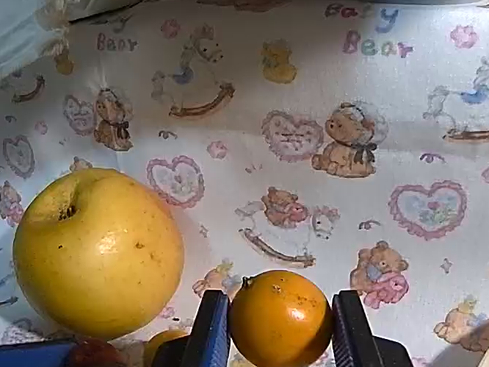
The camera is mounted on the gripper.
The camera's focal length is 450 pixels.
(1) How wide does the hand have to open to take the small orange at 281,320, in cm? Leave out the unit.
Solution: 2.8
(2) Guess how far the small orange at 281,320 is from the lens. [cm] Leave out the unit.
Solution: 11.0
